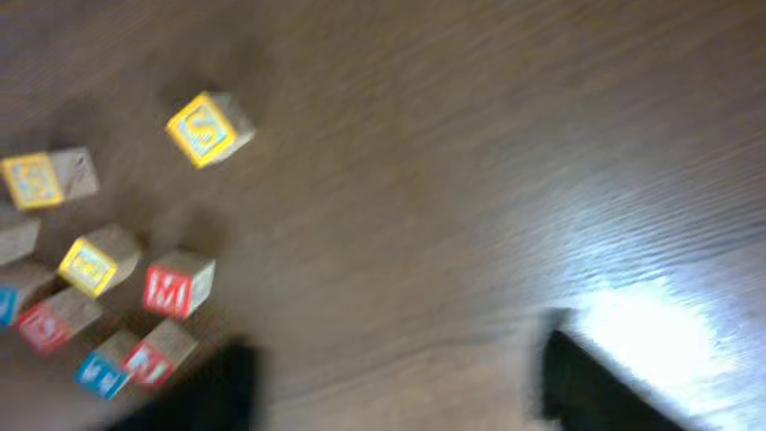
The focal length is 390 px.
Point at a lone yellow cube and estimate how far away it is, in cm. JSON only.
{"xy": [206, 129], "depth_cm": 21.8}
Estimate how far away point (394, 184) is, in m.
0.251
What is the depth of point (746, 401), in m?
0.276
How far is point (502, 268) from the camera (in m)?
0.261
